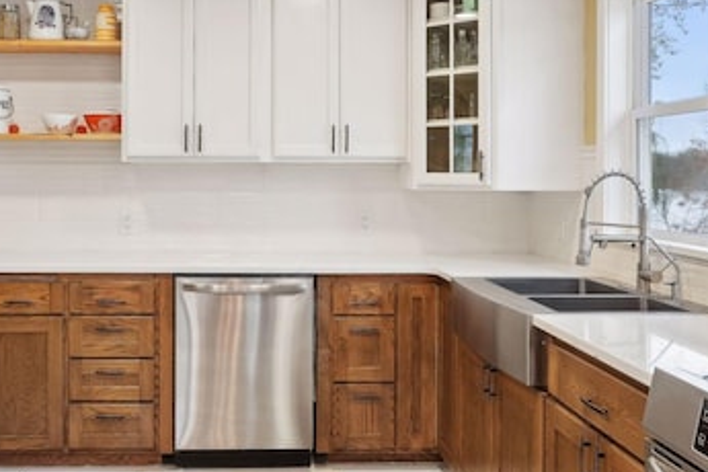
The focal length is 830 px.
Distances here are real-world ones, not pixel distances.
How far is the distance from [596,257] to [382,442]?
1197 millimetres

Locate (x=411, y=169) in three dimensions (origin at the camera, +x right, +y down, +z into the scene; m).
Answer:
(0.27, -0.32, 3.96)

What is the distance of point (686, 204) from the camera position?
3.14 m

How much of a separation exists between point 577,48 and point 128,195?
2.26 metres

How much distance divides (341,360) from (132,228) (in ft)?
4.28

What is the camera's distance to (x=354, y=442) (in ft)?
12.1

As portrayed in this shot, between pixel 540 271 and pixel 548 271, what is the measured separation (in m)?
0.04

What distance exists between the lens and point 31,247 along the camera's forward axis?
4.07 metres

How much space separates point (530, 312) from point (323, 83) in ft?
5.75

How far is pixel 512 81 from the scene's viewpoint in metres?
3.67

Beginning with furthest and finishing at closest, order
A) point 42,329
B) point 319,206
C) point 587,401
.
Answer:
point 319,206 → point 42,329 → point 587,401

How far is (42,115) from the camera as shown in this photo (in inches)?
158

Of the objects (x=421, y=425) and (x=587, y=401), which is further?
(x=421, y=425)

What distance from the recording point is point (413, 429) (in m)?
3.71

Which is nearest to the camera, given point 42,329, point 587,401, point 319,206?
point 587,401

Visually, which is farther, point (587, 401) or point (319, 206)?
point (319, 206)

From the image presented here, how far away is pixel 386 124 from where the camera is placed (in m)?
3.95

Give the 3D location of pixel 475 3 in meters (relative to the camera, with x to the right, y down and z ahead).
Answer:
(0.53, -1.03, 3.66)

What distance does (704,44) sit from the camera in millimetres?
3018

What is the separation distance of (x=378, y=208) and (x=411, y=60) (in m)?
0.80

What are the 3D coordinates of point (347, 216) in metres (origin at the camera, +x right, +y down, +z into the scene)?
(-0.04, -0.10, 4.27)

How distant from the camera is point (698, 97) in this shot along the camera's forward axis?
9.93 ft
